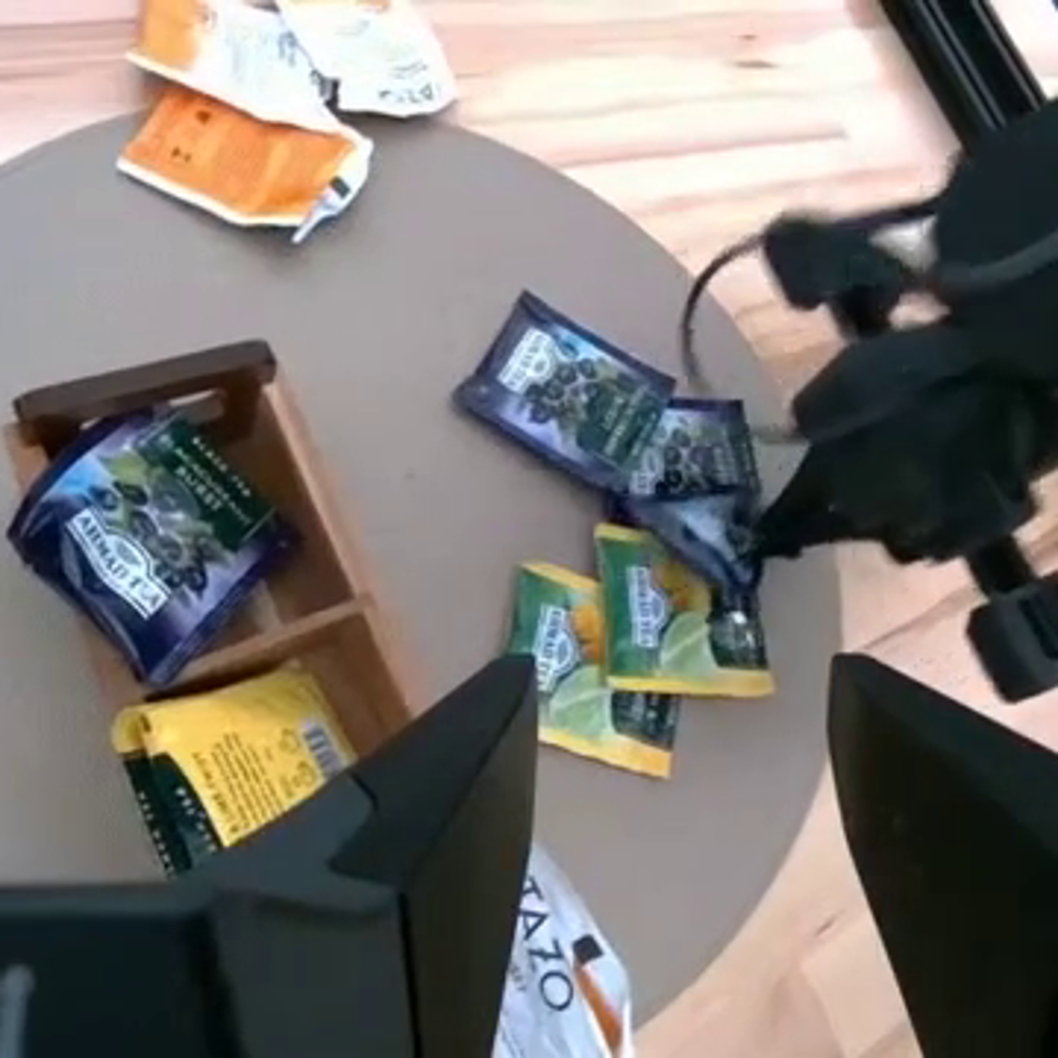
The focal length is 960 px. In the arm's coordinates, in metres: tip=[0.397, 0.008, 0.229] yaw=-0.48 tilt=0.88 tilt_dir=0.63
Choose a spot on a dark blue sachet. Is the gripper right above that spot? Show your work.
Dark blue sachet: at (157, 530)
Spot straight below the gripper: (291, 858)
Offset right in the picture: about -0.056 m
Offset up in the picture: about 0.078 m
Picture right, in the arm's axes = (cos(yaw), sin(yaw)) = (cos(-0.48), sin(-0.48)) = (0.887, -0.462)
Picture up, in the arm's axes = (-sin(yaw), cos(yaw)) = (0.462, 0.887)
Move = offset right * picture right + offset up * picture up = -0.056 * (0.887, -0.462) + 0.078 * (0.462, 0.887) = (-0.014, 0.095) m
Target = tip + move = (0.397, 0.008) + (-0.014, 0.095) = (0.383, 0.103) m
Length of the move = sqrt((-0.014)^2 + 0.095^2) = 0.096 m
Lined up (within 0.02 m)? 0.096 >= 0.02, so no
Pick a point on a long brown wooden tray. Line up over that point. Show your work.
Long brown wooden tray: at (136, 383)
Spot straight below the gripper: (291, 858)
Offset right in the picture: about -0.069 m
Offset up in the picture: about 0.117 m
Picture right, in the arm's axes = (cos(yaw), sin(yaw)) = (cos(-0.48), sin(-0.48)) = (0.887, -0.462)
Picture up, in the arm's axes = (-sin(yaw), cos(yaw)) = (0.462, 0.887)
Move = offset right * picture right + offset up * picture up = -0.069 * (0.887, -0.462) + 0.117 * (0.462, 0.887) = (-0.007, 0.136) m
Target = tip + move = (0.397, 0.008) + (-0.007, 0.136) = (0.390, 0.144) m
Length of the move = sqrt((-0.007)^2 + 0.136^2) = 0.136 m
Lined up already (within 0.02 m)? 0.136 >= 0.02, so no
